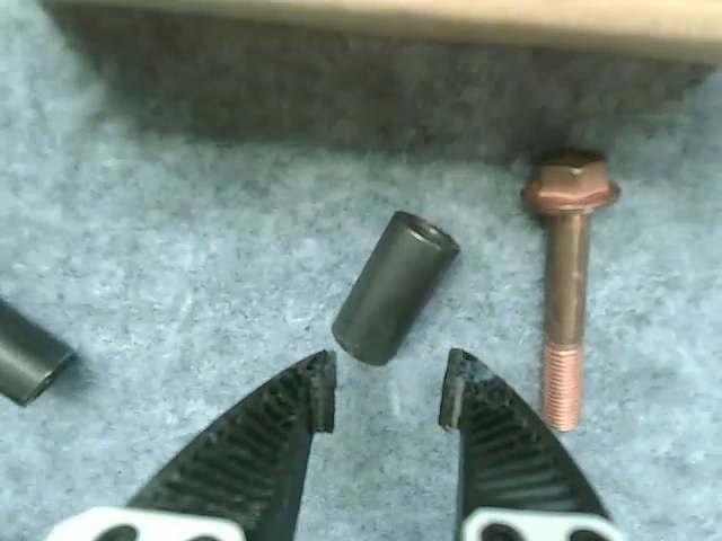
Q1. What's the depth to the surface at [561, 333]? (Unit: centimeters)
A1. 12.7 centimeters

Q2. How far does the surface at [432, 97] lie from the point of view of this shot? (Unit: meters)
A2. 0.115 meters

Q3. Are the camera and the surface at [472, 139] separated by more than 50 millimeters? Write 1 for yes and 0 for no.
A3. 1

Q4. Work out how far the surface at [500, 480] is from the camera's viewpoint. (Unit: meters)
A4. 0.085 meters

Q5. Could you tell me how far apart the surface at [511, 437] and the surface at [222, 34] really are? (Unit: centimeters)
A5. 10.3 centimeters

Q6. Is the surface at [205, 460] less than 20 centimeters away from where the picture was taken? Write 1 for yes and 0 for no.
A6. 1

